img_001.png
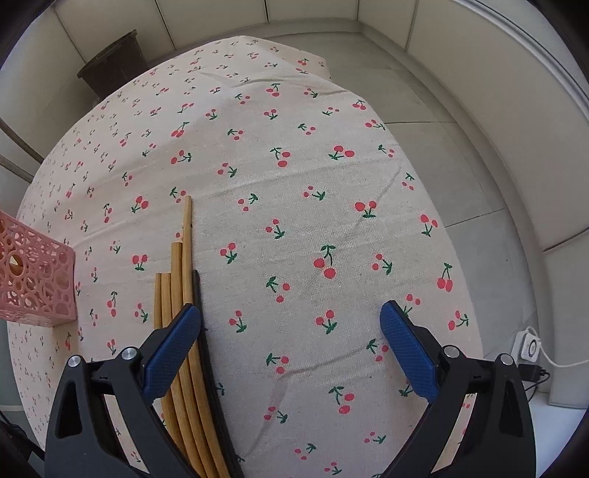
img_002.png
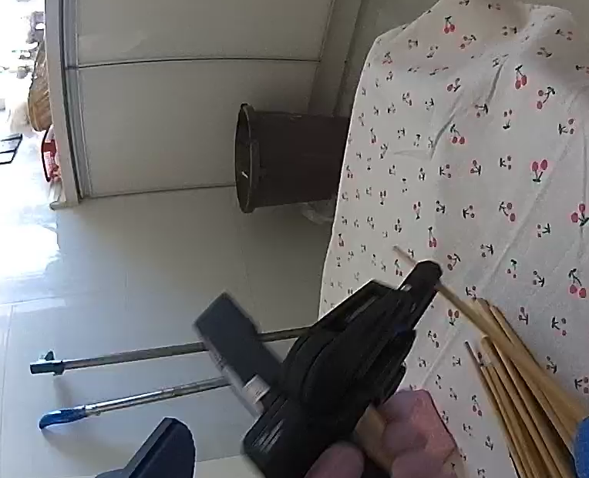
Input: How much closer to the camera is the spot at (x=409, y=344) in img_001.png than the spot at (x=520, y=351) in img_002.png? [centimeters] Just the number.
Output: 20.4
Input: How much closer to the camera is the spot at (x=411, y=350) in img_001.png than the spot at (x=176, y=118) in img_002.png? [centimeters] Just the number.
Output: 112.8
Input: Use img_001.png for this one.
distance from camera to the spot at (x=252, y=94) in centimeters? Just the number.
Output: 16.2
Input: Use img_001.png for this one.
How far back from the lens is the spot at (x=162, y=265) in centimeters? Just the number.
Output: 12.7
